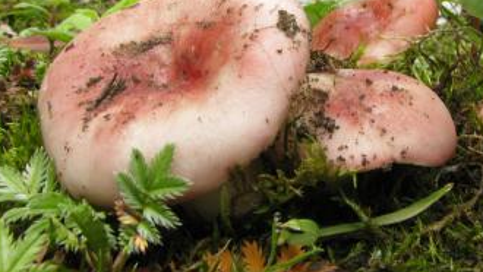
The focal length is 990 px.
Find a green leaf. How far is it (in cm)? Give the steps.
Position in the image: (388, 217)
Edges: (321, 237), (450, 190)
Size in pixels = √((450 - 321)² + (237 - 190)²) = 137 px
Real size ≈ 4.3 cm
Distance = focal length × real size / size in pixels = 990 × 4.3 / 137 = 31.1 cm
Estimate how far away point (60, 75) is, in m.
0.319
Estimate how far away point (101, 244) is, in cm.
28.2
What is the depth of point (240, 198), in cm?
30.7
